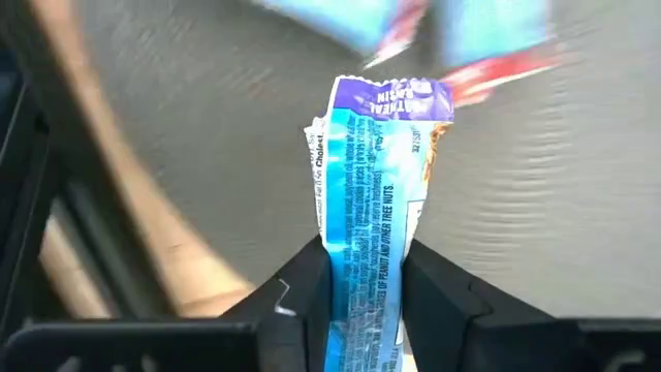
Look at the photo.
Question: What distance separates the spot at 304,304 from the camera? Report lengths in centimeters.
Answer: 6.2

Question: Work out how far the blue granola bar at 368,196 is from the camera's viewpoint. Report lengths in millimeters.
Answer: 83

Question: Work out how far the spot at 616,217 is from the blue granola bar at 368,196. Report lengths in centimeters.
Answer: 14.7

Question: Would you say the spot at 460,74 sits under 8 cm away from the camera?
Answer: No

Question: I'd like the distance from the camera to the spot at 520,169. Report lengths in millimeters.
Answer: 148

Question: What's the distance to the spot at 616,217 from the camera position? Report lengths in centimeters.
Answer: 15.7

